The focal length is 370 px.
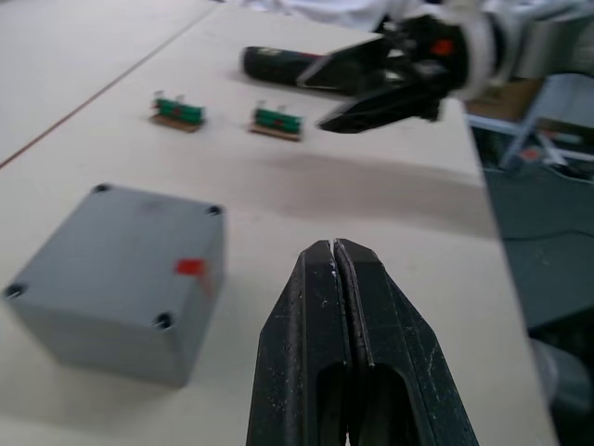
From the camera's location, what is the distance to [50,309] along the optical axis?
0.477 ft

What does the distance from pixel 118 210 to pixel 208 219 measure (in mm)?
45

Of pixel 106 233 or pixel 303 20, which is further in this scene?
pixel 303 20

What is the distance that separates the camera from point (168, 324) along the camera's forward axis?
0.500ft

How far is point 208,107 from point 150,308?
26.9 centimetres

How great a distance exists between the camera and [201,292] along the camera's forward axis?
17.9 cm

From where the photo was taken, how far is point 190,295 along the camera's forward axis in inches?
6.34

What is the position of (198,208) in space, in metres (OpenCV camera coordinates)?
(-0.052, -0.007, 0.192)

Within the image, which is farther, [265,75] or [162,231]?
[265,75]

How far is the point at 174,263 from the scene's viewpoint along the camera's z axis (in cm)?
16.7

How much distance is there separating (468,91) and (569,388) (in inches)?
11.01

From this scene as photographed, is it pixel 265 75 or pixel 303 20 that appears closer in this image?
pixel 265 75

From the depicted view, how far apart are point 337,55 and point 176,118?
158 mm

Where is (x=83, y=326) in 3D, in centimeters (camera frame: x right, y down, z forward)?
(-8.9, 4.4, 15.1)

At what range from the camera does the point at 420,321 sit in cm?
6.7

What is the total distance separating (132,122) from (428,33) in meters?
0.26

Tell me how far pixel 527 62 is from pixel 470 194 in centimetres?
11.2

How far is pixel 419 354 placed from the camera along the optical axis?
6.2 centimetres

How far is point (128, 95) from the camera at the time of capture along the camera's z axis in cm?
36.7

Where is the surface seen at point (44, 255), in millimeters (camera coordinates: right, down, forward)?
(-112, 15, 160)

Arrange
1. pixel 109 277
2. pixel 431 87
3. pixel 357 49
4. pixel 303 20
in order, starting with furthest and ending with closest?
1. pixel 303 20
2. pixel 357 49
3. pixel 431 87
4. pixel 109 277

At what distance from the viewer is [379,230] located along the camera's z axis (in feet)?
0.91

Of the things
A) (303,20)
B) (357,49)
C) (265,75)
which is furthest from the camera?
(303,20)
